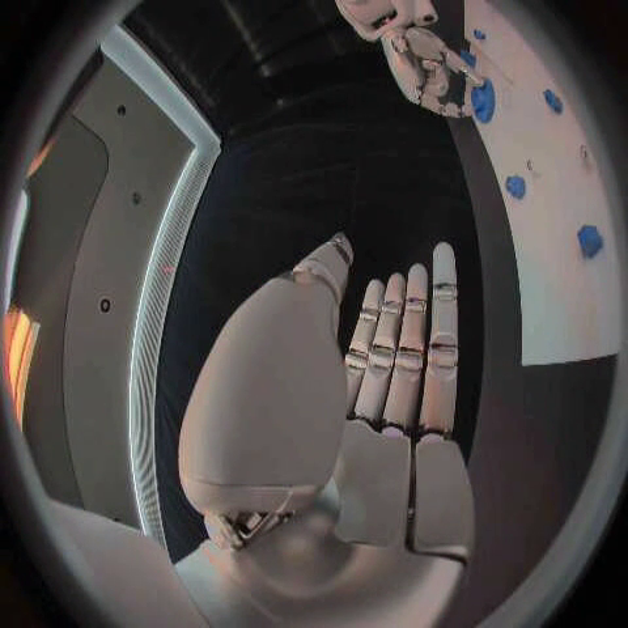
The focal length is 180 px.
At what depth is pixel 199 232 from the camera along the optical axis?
3.204 ft

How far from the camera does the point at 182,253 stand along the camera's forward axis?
3.313 ft

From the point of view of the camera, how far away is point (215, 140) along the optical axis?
1106 mm

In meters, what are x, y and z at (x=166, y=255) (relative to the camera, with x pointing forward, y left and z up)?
(0.935, 1.050, 0.333)

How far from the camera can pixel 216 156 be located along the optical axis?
1162 mm

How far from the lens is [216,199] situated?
99.0cm

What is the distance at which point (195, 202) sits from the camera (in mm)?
1077

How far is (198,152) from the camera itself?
3.300 feet

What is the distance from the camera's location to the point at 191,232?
102.1 cm

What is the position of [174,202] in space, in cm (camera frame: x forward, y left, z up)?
(93.5, 104.6, 66.5)

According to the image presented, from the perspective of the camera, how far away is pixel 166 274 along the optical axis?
0.94m
